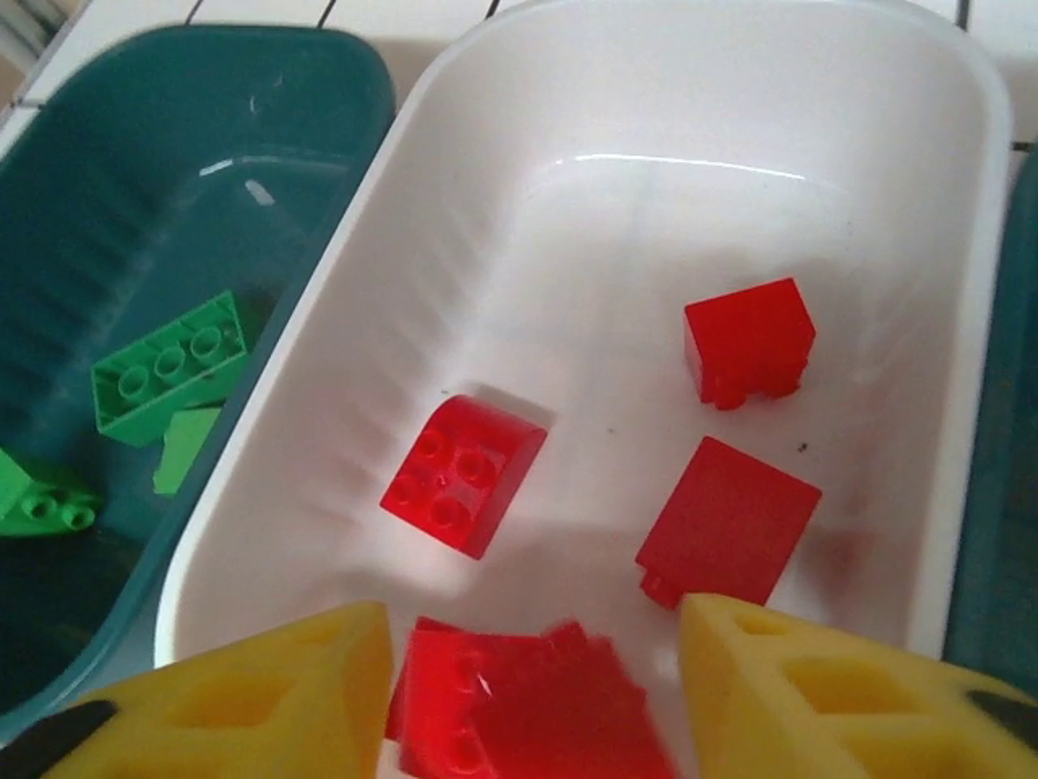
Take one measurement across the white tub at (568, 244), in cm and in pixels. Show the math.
True span: about 16.4 cm
Edges: (281, 340), (972, 436)
Apparent span = sqrt((972 - 281)^2 + (436 - 340)^2) = 698 px
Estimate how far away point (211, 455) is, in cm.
16.7
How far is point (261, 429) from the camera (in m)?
0.170
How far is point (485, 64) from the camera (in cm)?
21.0
